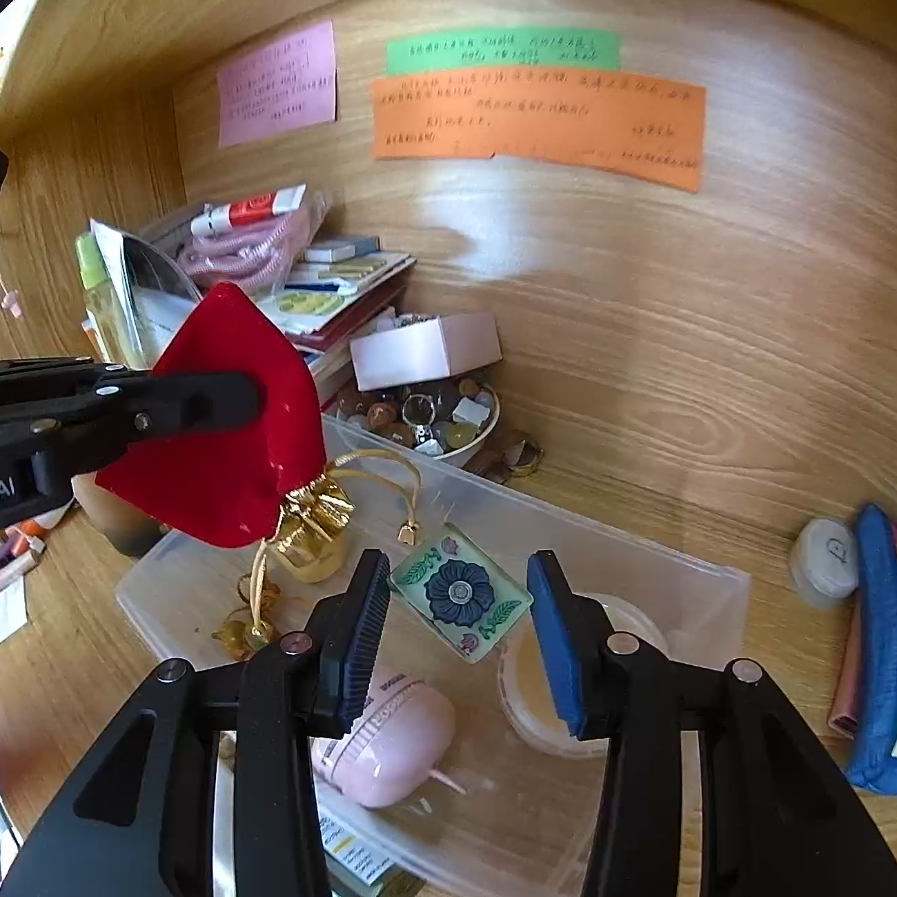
<question>How far is the red pouch at pixel column 218, row 487 from me, looking through this camera? A rough figure will do.</question>
<answer>127 mm</answer>
<question>i wonder if the blue flower at pixel column 459, row 590 is wider than 40 mm
Yes or no?</question>
<answer>no</answer>
<question>depth from camera for the blue flower at pixel column 459, row 590
A rough figure will do.</question>
<answer>113 mm</answer>
